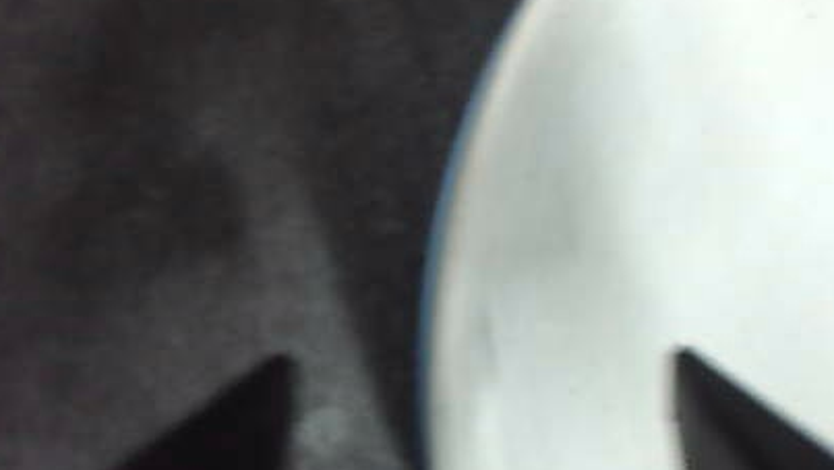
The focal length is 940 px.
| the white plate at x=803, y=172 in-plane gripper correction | 5 centimeters right / 2 centimeters up |
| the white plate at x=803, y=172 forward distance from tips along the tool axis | 3 centimeters |
